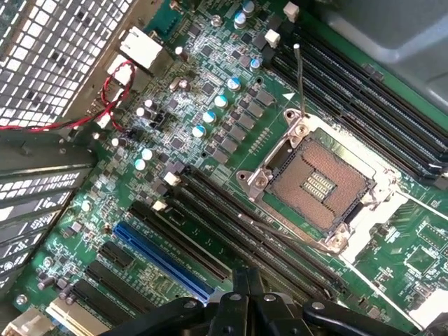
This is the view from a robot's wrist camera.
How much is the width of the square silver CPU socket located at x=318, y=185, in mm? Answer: 88
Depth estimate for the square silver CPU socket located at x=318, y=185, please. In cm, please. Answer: 20
